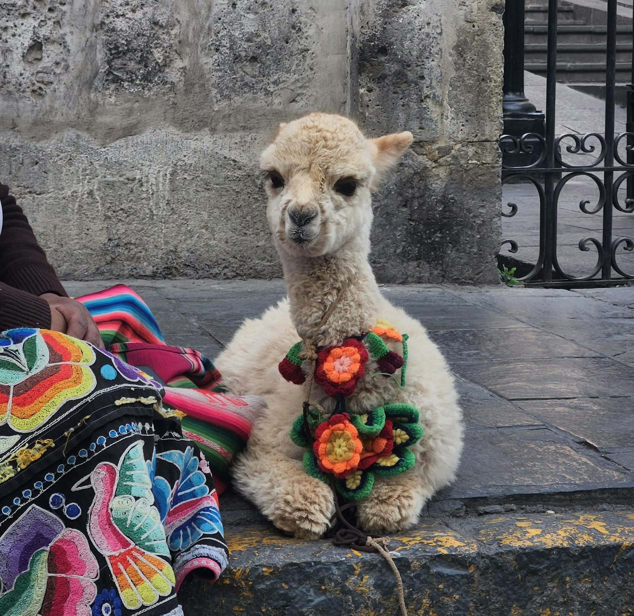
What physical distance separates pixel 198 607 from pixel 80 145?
3527mm

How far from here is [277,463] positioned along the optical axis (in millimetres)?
2176

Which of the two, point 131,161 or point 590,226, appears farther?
point 590,226

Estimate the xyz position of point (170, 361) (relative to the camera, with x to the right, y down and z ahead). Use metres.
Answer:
(-0.45, 0.16, 2.57)

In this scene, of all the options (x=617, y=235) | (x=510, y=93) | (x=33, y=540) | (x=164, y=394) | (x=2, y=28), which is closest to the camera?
(x=33, y=540)

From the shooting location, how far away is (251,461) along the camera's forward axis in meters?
2.26

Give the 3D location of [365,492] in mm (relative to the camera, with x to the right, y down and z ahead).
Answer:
(119, 452, 2068)

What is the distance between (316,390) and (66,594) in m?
0.85

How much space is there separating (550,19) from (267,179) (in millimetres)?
3570

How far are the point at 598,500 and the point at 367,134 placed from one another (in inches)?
117

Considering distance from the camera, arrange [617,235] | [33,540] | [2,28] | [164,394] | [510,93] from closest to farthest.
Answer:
[33,540] → [164,394] → [2,28] → [617,235] → [510,93]

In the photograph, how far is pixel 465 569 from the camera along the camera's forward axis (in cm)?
202

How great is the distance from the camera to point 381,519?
6.73 ft

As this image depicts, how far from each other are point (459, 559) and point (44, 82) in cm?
387

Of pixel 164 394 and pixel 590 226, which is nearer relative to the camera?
pixel 164 394

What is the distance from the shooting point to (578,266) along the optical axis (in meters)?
5.93

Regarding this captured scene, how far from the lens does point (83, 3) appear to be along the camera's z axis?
15.6 feet

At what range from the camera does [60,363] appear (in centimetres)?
173

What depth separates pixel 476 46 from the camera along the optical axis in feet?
15.8

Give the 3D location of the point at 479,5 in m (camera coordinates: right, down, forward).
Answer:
(0.91, -1.71, 4.75)

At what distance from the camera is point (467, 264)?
5094mm

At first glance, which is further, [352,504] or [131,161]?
[131,161]

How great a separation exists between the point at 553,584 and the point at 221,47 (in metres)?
3.76
